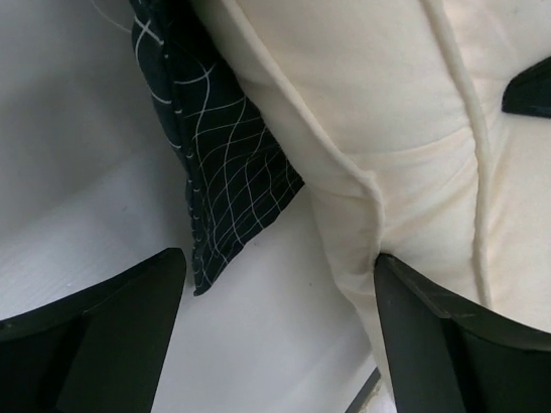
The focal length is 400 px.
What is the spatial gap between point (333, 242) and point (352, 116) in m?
0.06

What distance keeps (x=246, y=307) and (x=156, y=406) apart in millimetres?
71

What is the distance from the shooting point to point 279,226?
251 millimetres

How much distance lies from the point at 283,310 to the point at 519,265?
0.483 ft

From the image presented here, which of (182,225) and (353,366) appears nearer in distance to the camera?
(182,225)

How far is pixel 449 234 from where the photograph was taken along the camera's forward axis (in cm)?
14.0

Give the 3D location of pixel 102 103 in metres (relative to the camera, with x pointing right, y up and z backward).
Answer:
(-0.075, 0.045, -0.174)

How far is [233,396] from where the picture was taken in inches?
9.60

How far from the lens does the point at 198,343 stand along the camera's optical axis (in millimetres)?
221

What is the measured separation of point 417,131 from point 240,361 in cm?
18.4

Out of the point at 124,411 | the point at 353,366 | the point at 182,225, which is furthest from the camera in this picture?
the point at 353,366

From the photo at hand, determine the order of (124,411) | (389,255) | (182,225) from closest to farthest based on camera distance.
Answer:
(124,411)
(389,255)
(182,225)

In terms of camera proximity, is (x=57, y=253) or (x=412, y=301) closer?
(x=412, y=301)

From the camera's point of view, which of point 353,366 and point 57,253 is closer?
point 57,253

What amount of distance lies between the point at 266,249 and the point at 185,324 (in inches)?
2.57

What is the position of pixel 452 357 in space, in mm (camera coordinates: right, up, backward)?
(34, -29, -75)

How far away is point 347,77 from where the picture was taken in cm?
10.8

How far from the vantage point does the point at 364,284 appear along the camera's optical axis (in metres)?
0.16

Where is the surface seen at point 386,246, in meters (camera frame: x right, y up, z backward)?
(0.039, -0.014, -0.141)

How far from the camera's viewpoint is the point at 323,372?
30.4 centimetres

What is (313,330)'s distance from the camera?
0.942 ft

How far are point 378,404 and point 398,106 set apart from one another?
1.085 feet

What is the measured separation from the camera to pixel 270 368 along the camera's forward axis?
0.26m
